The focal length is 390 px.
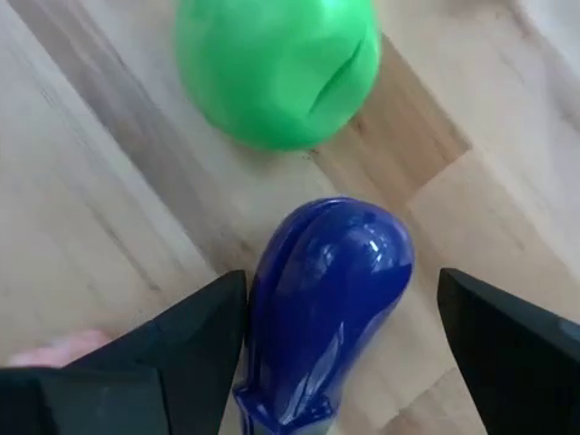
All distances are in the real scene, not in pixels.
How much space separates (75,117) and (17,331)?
0.215ft

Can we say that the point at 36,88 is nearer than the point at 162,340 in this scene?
No

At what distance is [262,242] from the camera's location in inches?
4.71

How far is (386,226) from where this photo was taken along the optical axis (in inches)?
3.66

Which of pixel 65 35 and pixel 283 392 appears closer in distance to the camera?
pixel 283 392

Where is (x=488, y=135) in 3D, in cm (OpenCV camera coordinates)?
(6.4, -2.6, 12.2)

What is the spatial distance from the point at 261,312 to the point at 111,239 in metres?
0.054

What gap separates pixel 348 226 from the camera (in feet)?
0.296

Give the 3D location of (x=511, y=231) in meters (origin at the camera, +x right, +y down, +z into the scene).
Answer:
(0.070, 0.004, 0.120)

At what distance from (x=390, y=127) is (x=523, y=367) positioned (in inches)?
3.10

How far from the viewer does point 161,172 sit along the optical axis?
0.121 metres

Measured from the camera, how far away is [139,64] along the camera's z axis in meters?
0.124

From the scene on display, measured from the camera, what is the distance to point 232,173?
0.398ft

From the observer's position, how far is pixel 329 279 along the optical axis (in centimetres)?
8.8

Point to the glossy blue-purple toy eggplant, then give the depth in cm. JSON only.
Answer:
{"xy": [326, 296], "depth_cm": 8.9}

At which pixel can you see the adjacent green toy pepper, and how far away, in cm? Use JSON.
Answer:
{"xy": [279, 65], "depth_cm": 8.3}

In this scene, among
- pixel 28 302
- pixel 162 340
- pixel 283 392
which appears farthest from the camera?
pixel 28 302

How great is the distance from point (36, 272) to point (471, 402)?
0.137 meters

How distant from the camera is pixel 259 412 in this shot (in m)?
0.096
